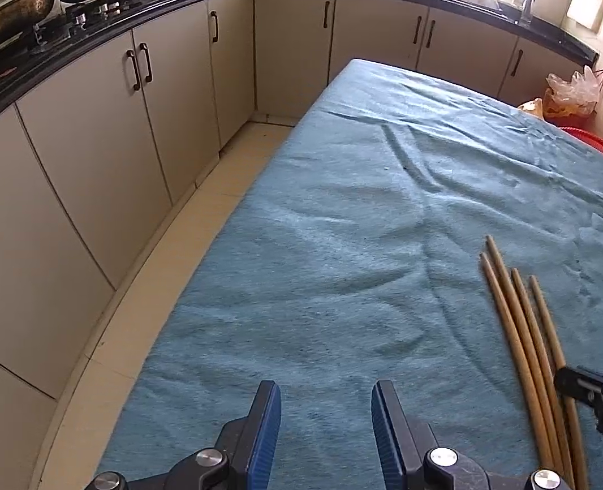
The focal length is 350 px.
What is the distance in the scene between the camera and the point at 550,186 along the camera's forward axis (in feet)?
1.089

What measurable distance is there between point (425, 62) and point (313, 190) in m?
1.313

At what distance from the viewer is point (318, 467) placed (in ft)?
0.489

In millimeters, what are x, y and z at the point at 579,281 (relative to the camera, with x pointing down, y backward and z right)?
(22, -240, 250)

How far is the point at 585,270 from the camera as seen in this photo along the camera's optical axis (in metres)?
0.250

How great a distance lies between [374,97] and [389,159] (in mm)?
145

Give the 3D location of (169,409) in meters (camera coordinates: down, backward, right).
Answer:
(0.087, -0.165, -0.074)

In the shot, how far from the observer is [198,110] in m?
1.216

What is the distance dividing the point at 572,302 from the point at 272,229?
0.256 metres

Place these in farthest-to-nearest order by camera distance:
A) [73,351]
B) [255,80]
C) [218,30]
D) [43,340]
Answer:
[255,80] > [218,30] > [73,351] > [43,340]

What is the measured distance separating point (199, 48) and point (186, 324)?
117.4cm

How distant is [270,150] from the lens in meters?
1.587

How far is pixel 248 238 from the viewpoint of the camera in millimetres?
247

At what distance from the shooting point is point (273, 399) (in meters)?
0.103

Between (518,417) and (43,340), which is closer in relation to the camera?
(518,417)

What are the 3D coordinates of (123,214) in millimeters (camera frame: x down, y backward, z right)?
(-109, -959, -540)

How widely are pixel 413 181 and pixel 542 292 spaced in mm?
150

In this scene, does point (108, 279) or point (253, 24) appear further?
point (253, 24)

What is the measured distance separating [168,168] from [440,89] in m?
0.950

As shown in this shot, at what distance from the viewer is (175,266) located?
1.143 metres

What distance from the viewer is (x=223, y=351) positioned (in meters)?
0.190

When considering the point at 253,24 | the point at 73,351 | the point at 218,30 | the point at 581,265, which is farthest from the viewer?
the point at 253,24
